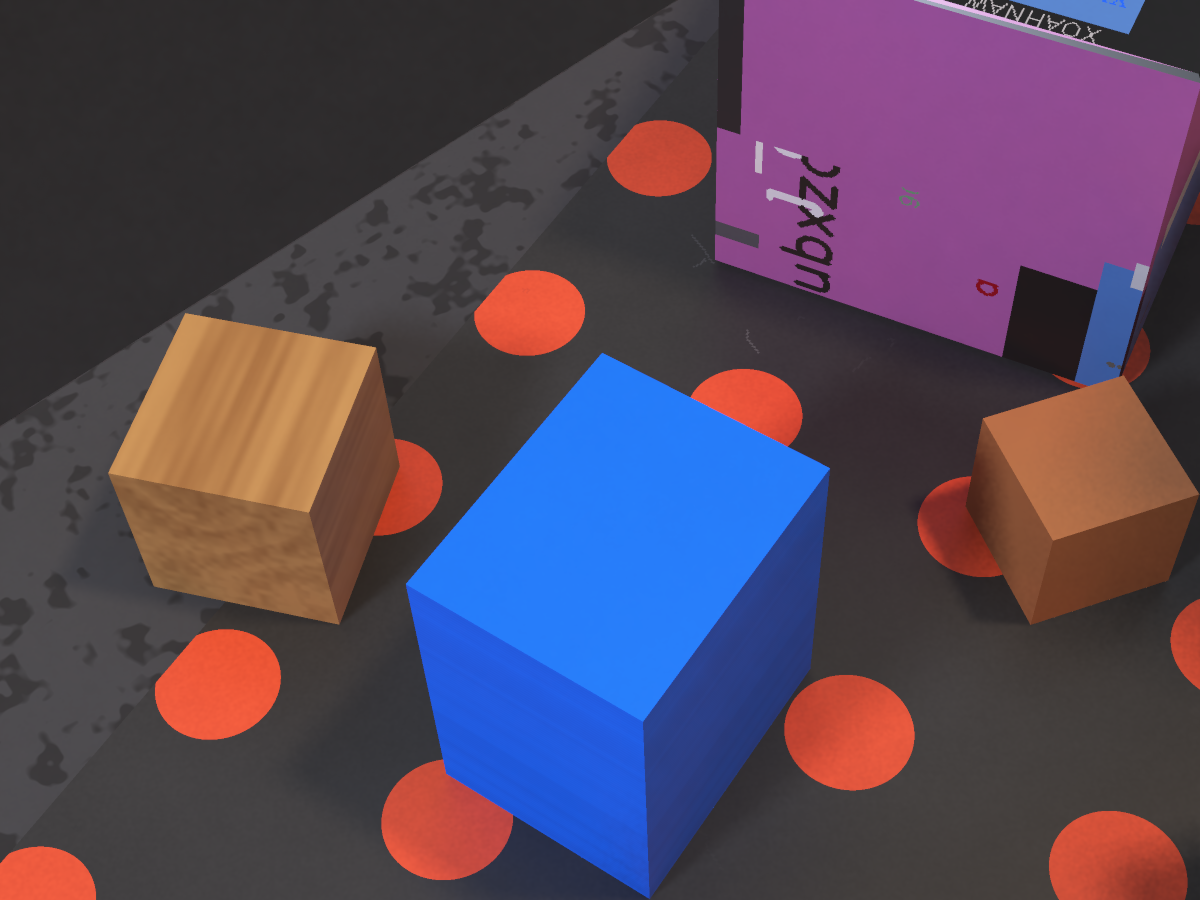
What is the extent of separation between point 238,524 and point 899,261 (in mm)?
116

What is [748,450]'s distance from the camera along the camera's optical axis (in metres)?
0.264

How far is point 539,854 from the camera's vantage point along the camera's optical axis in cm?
28.8

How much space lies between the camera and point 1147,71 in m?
0.278

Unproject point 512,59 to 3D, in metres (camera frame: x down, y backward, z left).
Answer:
(-0.306, -1.575, 0.069)

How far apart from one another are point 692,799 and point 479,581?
0.162ft

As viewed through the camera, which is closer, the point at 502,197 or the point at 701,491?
the point at 701,491

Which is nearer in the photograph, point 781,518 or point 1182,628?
point 781,518

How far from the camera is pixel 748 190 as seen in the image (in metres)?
0.334

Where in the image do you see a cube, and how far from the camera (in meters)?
[1079,499], 0.293 meters

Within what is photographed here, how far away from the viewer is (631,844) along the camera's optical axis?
0.895ft

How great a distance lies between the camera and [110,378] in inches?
13.51

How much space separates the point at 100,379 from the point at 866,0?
5.68 inches

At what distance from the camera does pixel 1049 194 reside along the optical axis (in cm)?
30.4

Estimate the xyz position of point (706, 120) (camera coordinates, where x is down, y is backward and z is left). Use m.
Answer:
(-0.061, -0.374, -0.020)

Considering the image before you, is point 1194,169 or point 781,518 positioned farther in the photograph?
point 1194,169

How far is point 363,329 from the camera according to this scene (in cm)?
34.7

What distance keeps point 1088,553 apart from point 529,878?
94mm
